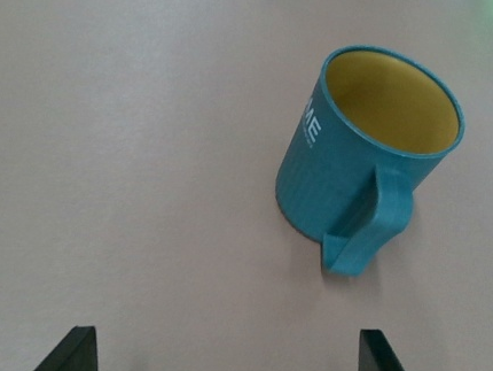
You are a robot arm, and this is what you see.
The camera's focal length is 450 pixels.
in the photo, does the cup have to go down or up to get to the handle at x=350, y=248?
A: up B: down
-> B
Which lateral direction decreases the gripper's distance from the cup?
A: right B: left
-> A
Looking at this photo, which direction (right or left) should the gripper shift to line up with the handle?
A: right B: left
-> A
